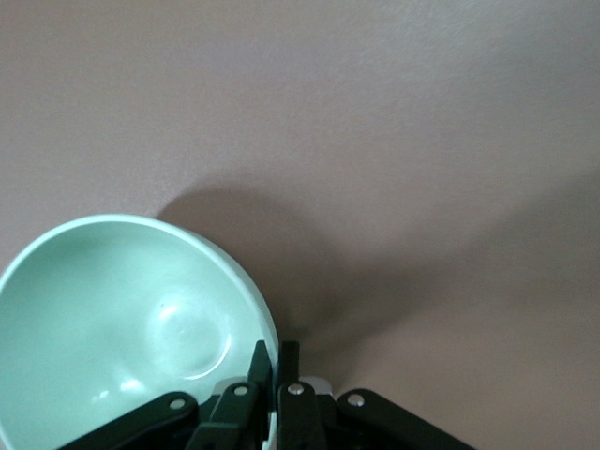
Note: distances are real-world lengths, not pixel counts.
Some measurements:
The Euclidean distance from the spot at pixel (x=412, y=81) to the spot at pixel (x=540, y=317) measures thirteen centimetres.
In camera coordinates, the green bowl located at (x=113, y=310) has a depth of eighteen centimetres.
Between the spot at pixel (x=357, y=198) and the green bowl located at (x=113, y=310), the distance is thirteen centimetres.
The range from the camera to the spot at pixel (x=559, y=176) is sixteen centimetres.
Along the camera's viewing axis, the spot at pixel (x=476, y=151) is sixteen centimetres out.
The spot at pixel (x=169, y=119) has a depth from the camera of nineteen centimetres.
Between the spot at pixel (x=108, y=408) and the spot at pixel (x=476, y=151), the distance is twenty-two centimetres.
